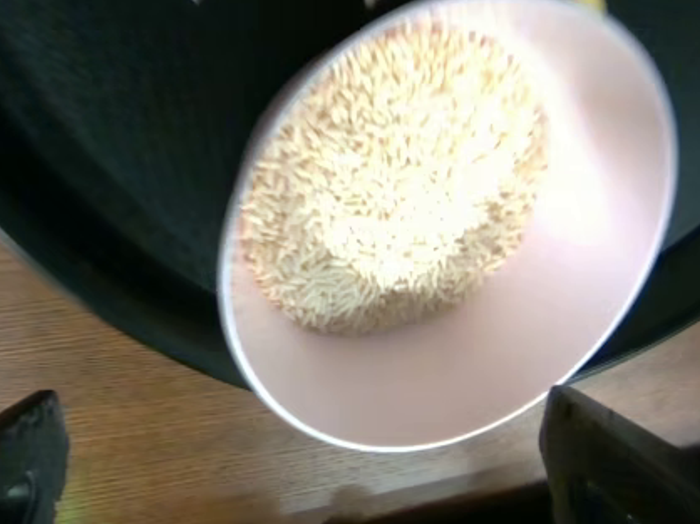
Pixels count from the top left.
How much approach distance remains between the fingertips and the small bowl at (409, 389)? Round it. 5 cm.
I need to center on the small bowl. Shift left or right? Right.
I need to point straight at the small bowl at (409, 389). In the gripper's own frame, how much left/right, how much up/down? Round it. Right 3 cm, then down 4 cm.
